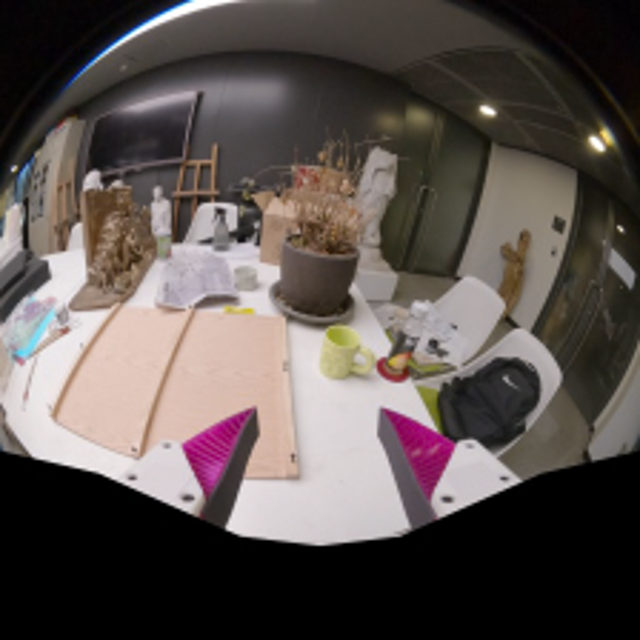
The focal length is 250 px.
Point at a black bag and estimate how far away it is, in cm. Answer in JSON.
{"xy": [492, 404], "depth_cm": 70.3}
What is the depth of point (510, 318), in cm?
280.8
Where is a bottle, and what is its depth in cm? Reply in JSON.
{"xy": [221, 235], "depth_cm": 104.4}
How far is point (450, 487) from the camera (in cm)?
6.5
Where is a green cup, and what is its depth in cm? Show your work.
Location: (341, 364)
Edges: (321, 352), (372, 352)
Size in pixels = 372 - 321 = 51 px
True size ≈ 11.1 cm
Distance from the camera = focal length · true size / size in pixels = 250 · 11.1 / 51 = 54.4 cm
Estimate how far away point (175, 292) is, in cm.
71.4
